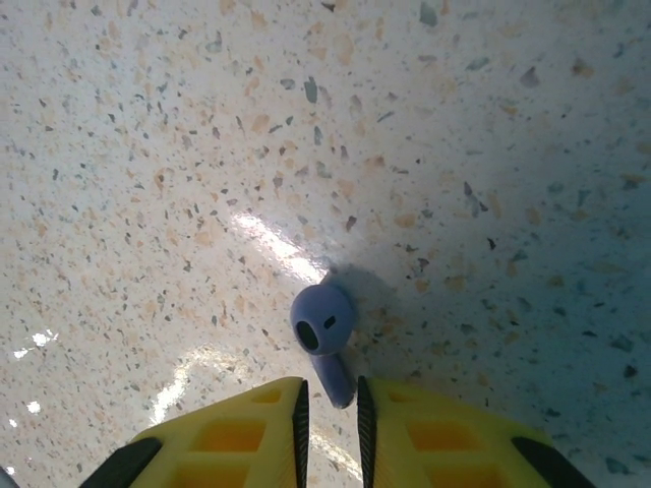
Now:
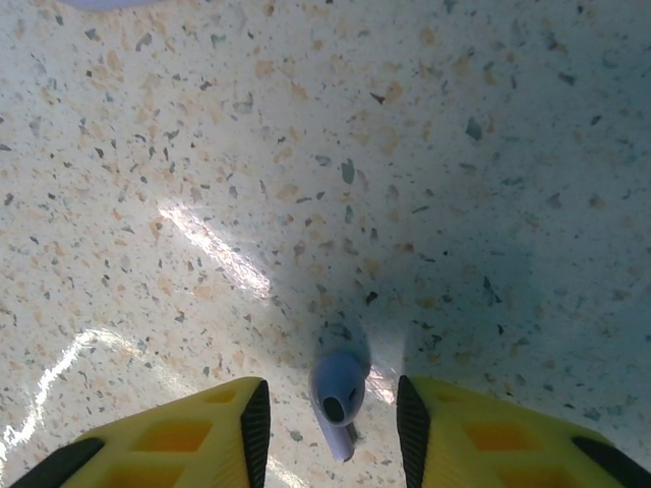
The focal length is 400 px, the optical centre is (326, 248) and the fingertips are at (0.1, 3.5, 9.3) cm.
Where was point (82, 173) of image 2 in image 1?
[102, 139]
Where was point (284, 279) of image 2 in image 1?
[268, 214]
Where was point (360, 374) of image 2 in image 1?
[344, 305]
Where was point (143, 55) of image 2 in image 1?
[133, 18]
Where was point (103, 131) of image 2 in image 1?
[112, 97]
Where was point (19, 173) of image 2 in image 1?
[60, 149]
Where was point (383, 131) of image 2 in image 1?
[339, 40]
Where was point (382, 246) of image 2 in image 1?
[354, 164]
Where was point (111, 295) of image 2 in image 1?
[133, 252]
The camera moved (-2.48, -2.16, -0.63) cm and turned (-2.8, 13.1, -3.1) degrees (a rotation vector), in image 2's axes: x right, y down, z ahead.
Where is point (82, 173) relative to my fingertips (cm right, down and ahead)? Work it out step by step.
Match in image 1: (102, 139)
Lens distortion: small
With the camera's turn undone = (102, 139) rotated by (2.8, -13.1, 3.1) degrees = (-36, 79)
Disparity in x = -36 − 82 = -118 px
Pixels from centre = -36 − 326 = -362 px
Depth = (focal length × move right − pixels from centre × move ahead) / disparity = (400 × (-2.48) − (-362) × (-0.63)) / (-118) = (-992 − 228.06) / (-118) = -1220.06 / (-118) = 10.3 cm
Right of the camera = (x − centre x) × depth / focal length = (82 − 326) × 10.3 / 400 = -6.3 cm
Down from the camera = (y − centre y) × depth / focal length = (173 − 248) × 10.3 / 400 = -1.9 cm
Offset = (right, down, depth) − fingertips = (-6.3, -1.9, 10.3) − (0.1, 3.5, 9.3) = (-6.4, -5.4, 1.0) cm
Would the fingertips close on that exact spot? no
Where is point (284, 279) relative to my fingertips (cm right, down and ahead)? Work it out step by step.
Match in image 1: (268, 214)
Lens distortion: small
With the camera's turn undone = (268, 214) rotated by (2.8, -13.1, 3.1) degrees = (172, 185)
Disparity in x = 172 − 284 = -112 px
Pixels from centre = 172 − 326 = -154 px
Depth = (focal length × move right − pixels from centre × move ahead) / disparity = (400 × (-2.48) − (-154) × (-0.63)) / (-112) = (-992 − 97.02) / (-112) = -1089.02 / (-112) = 9.7 cm
Right of the camera = (x − centre x) × depth / focal length = (284 − 326) × 9.7 / 400 = -1.0 cm
Down from the camera = (y − centre y) × depth / focal length = (279 − 248) × 9.7 / 400 = 0.8 cm
Offset = (right, down, depth) − fingertips = (-1.0, 0.8, 9.7) − (0.1, 3.5, 9.3) = (-1.1, -2.7, 0.4) cm
Would the fingertips close on that exact spot? no
